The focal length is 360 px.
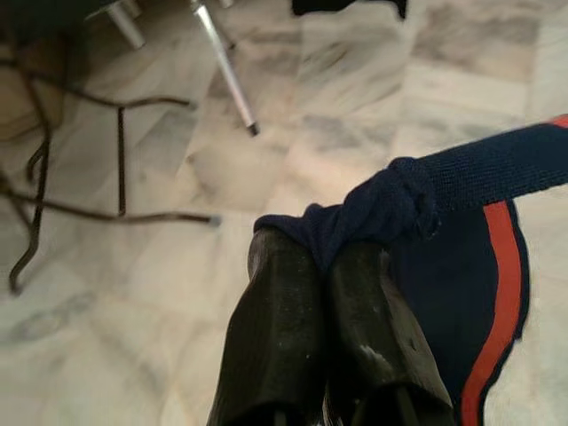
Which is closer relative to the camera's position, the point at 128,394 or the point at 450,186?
the point at 450,186

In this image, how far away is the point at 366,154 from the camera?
0.87 metres

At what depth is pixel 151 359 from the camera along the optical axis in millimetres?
784

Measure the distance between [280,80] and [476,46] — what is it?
1.773 feet

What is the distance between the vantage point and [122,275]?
2.943 ft

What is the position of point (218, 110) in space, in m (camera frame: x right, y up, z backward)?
(-0.208, 0.309, -1.095)

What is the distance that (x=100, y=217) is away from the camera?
79.5cm

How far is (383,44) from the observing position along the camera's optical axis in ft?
3.39

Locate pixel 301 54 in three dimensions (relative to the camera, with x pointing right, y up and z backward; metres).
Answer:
(0.045, 0.490, -1.117)

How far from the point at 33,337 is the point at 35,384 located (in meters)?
0.11

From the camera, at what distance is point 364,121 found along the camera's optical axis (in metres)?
0.92

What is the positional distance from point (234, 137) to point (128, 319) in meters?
0.55

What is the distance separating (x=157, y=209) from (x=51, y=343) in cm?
40.8

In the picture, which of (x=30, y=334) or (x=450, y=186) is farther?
(x=30, y=334)

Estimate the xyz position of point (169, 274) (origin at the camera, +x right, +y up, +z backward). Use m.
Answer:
(-0.282, -0.152, -0.863)

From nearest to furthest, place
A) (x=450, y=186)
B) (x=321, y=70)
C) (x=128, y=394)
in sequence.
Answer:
(x=450, y=186)
(x=128, y=394)
(x=321, y=70)

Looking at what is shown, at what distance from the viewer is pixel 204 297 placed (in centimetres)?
81.4

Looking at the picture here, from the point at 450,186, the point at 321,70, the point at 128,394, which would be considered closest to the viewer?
the point at 450,186

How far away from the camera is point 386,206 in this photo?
0.256 ft

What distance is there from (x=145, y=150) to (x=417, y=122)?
0.78m

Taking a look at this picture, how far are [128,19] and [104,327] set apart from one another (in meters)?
1.07

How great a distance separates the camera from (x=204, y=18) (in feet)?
2.83

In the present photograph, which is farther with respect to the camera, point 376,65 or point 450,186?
point 376,65
